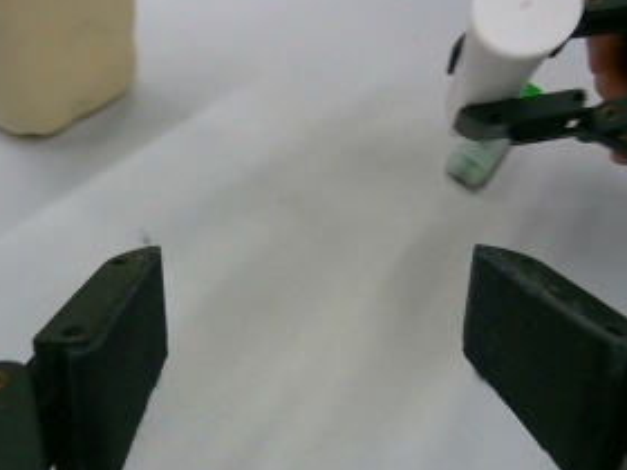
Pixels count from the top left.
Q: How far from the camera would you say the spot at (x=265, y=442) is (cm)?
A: 18.5 centimeters.
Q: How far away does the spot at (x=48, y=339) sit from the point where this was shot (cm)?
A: 6.5 centimeters.
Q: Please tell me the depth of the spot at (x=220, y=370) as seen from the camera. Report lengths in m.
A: 0.197 meters.
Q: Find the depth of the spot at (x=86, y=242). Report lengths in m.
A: 0.214 meters.
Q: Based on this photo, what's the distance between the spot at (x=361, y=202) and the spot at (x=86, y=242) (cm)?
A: 14.4 centimeters.
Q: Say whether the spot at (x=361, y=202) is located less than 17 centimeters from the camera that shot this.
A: No.
